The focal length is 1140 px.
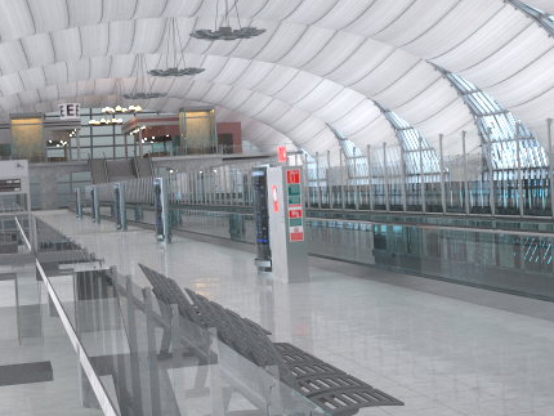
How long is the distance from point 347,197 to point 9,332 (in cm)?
3572

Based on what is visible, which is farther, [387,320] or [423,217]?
[423,217]

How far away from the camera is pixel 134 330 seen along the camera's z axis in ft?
21.8

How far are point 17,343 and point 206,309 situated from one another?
46379 mm

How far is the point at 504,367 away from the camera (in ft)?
29.7

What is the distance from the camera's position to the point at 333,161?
2490 centimetres

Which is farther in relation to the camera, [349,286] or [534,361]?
[349,286]

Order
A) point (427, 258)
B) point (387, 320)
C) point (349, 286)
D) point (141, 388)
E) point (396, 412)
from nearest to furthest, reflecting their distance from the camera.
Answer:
point (141, 388), point (396, 412), point (387, 320), point (427, 258), point (349, 286)

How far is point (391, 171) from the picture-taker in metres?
21.2

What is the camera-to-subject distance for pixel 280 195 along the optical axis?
17.8 m

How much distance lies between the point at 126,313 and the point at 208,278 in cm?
1251

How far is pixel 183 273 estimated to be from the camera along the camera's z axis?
69.1ft

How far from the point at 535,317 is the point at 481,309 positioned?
1.04 meters

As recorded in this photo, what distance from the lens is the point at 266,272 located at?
19.4 metres

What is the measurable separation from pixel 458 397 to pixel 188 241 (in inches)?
1005

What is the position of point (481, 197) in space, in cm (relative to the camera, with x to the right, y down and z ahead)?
(309, -16, 1716)

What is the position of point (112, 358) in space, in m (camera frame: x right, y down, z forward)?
(-1.17, 1.08, 8.27)

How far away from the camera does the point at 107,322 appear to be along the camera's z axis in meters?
8.53

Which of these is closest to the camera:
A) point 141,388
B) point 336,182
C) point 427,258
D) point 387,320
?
point 141,388

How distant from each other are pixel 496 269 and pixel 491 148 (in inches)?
156

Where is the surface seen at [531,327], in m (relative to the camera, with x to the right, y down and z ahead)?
(2.51, 1.18, 11.18)

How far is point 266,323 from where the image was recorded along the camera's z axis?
1285 centimetres
